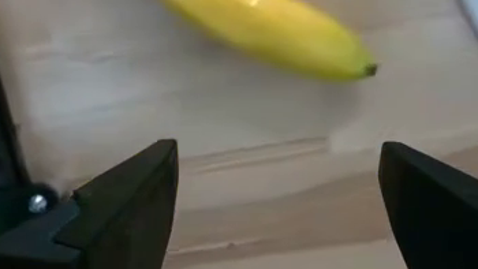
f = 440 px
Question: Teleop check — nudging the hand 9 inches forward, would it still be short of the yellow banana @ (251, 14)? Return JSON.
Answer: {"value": false}

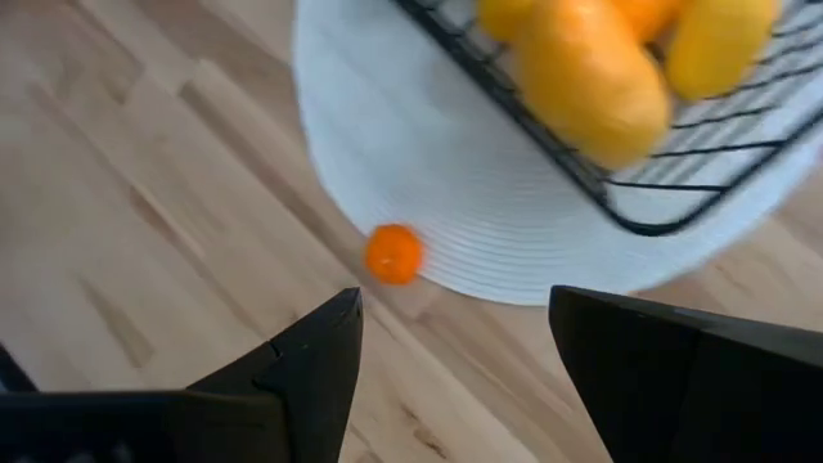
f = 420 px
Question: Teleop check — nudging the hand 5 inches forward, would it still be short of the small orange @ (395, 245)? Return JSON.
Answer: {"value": true}

